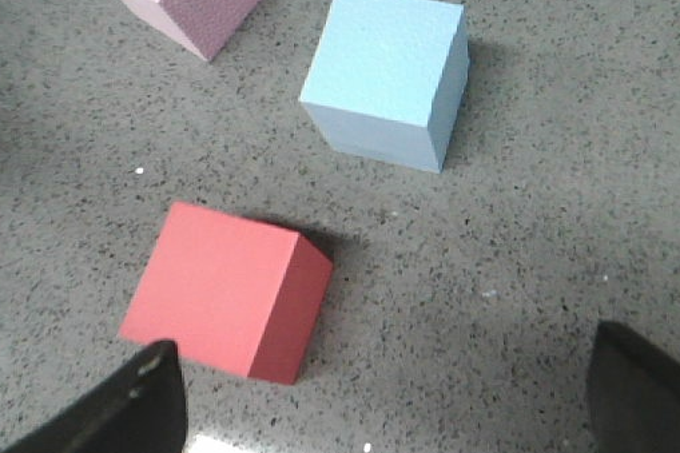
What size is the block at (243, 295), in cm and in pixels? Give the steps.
Actual size ≈ 8.1 cm
Edges: (147, 264), (316, 319)
Apparent size = √((316 − 147)² + (319 − 264)²) = 178 px
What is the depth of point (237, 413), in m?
0.314
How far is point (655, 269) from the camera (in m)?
0.302
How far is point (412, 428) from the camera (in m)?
0.299
